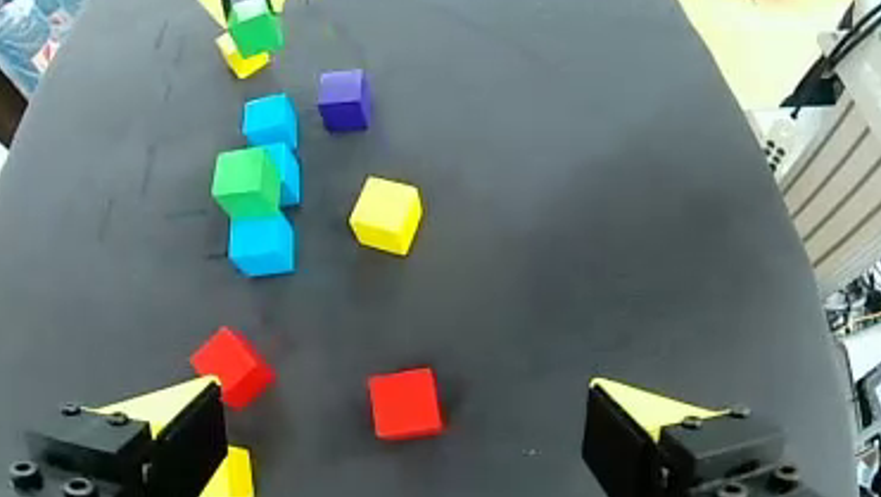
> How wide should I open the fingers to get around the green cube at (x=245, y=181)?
3.8 centimeters
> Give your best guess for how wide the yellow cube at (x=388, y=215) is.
3.6 centimeters
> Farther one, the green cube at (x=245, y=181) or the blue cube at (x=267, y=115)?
the blue cube
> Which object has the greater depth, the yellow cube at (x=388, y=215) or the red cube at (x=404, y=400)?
the yellow cube
